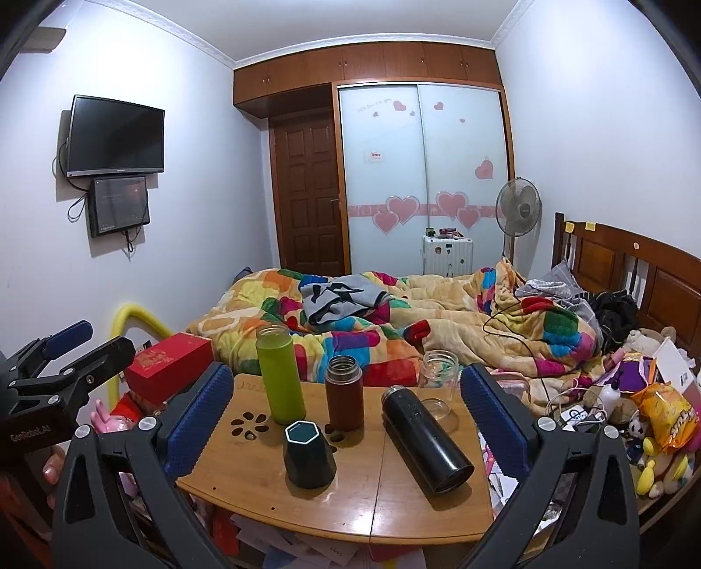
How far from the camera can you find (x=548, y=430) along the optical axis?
2.38 inches

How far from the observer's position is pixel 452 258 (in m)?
1.85

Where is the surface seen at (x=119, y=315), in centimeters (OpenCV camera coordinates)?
(-121.2, 13.3, 107.9)

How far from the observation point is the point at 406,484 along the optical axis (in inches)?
11.96

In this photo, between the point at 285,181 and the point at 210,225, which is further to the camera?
the point at 285,181

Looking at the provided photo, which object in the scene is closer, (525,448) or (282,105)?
(525,448)

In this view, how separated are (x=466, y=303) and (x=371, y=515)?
3.174 ft

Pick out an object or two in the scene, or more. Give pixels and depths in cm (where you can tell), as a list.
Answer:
- glass jar [438, 372]
- black flask [425, 437]: 32.7 cm

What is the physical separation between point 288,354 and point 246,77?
2.88 m

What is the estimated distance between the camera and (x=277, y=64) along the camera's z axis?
1.89m

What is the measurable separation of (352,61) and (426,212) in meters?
1.60

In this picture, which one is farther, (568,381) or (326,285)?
(326,285)

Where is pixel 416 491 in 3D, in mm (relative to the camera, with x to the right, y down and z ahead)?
(99, 279, 290)

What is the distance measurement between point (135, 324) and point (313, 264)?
2228 mm

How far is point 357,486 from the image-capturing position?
30.7cm

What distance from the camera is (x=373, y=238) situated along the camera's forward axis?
2397 millimetres

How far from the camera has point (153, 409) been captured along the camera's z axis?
1.821 feet

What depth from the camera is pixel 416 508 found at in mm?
262
